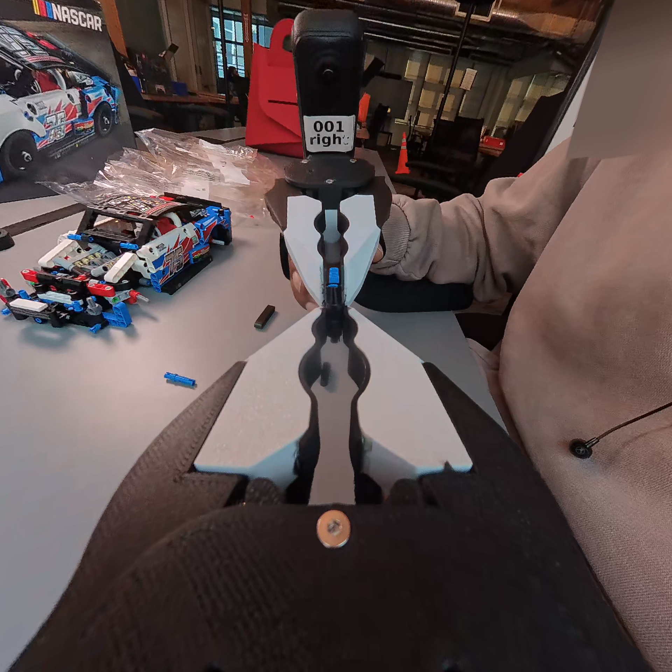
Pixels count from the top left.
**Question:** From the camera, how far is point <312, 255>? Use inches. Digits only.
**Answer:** 6.6

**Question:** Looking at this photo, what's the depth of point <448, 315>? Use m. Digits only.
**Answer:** 0.366

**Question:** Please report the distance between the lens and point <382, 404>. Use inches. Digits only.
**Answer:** 3.2

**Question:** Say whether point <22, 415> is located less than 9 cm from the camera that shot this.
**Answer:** Nope.

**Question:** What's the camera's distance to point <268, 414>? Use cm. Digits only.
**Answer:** 7.7

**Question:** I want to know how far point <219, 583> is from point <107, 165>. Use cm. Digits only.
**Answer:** 66.0

